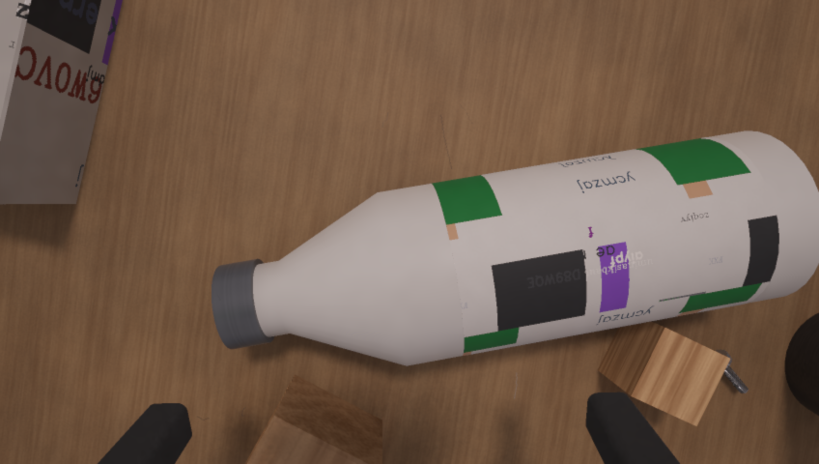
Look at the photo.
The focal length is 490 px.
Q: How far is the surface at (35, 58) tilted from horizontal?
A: 90°
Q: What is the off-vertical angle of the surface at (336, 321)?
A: 58°
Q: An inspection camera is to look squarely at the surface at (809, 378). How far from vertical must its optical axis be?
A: 84°
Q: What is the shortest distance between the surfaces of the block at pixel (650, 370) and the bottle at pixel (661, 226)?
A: 6mm
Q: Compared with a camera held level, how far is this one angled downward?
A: 85°
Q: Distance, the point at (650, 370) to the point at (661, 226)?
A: 67mm
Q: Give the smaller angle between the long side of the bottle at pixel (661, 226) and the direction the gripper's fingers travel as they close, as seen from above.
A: 8°
